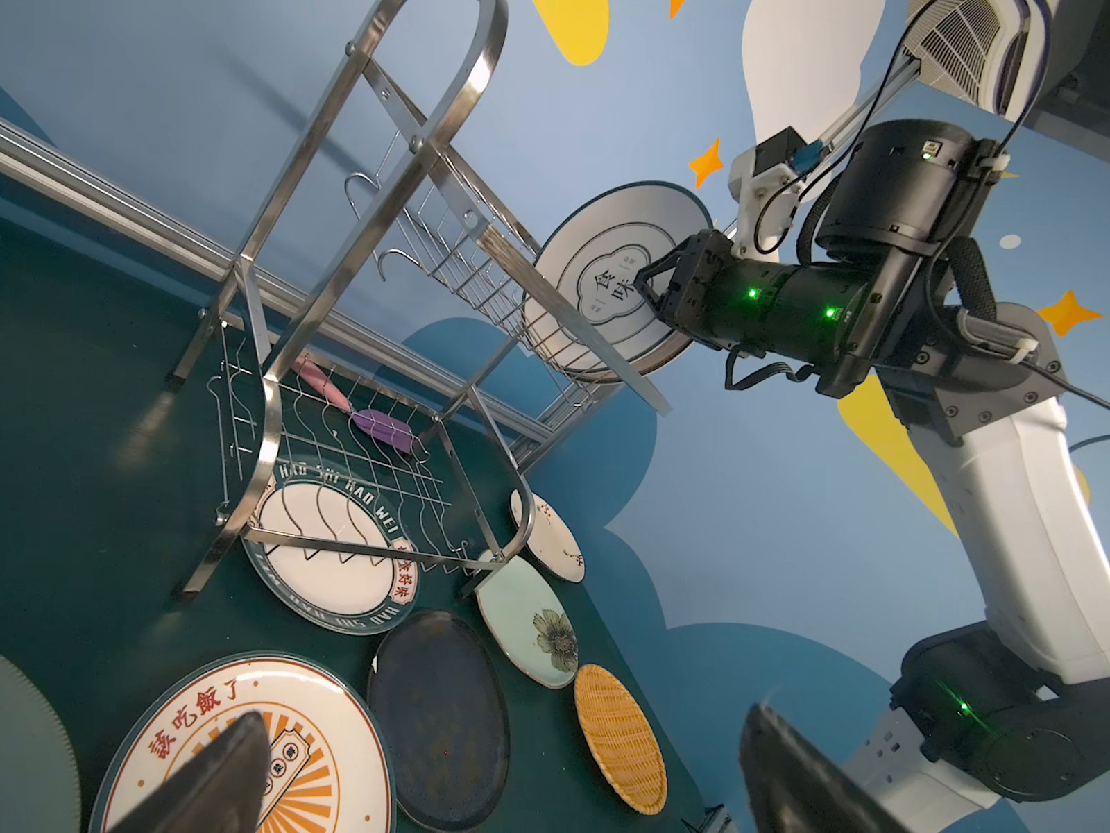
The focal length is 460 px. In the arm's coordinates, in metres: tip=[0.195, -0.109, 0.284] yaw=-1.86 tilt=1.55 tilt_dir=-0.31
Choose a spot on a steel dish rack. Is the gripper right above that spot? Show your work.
Steel dish rack: at (482, 57)
Where the gripper would land: below the image
Error right in the image: about -0.108 m
Error up in the image: about 0.256 m
Image right, in the arm's axes = (cos(yaw), sin(yaw)) = (cos(-1.86), sin(-1.86)) = (-0.285, -0.958)
Image up, in the arm's axes = (-sin(yaw), cos(yaw)) = (0.958, -0.285)
Move = error right * image right + error up * image up = -0.108 * (-0.285, -0.958) + 0.256 * (0.958, -0.285) = (0.276, 0.031) m
New position = tip + move = (0.195, -0.109) + (0.276, 0.031) = (0.471, -0.078) m
Length of the move = sqrt(0.276^2 + 0.031^2) = 0.278 m
Lined up (within 0.02 m)? 0.278 >= 0.02, so no
